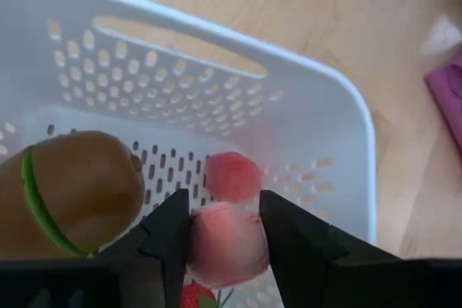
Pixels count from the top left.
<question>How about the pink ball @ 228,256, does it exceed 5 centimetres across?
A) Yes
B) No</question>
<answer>B) No</answer>
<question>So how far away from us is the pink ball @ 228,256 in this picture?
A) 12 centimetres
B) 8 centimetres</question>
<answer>B) 8 centimetres</answer>
